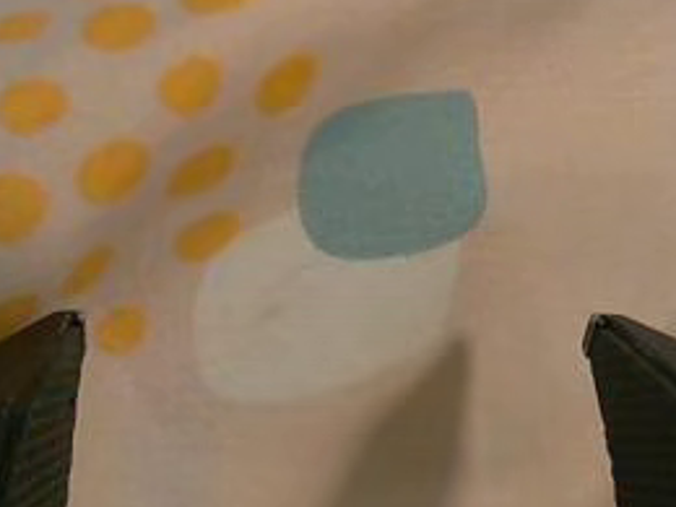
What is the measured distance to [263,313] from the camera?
0.425ft

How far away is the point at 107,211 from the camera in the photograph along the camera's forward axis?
122 millimetres

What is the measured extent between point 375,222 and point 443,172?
1.1 centimetres

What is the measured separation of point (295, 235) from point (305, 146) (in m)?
0.011

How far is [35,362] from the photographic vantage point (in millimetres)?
93

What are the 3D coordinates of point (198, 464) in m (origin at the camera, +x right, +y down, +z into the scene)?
(-0.017, 0.026, 0.128)

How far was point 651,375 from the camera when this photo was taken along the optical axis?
0.101m

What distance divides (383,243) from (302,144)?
1.6 cm

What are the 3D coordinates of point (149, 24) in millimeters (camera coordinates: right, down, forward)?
(-23, -28, 126)

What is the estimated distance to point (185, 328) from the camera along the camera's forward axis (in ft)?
0.413

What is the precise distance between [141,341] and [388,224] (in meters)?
0.035

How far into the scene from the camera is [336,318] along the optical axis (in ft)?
0.437

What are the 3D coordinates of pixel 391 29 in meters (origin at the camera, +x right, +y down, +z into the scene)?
(0.006, -0.029, 0.134)

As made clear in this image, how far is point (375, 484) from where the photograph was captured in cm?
13.9

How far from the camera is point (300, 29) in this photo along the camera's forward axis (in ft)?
0.427

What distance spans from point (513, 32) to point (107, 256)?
0.061 metres

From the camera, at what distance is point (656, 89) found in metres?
0.145
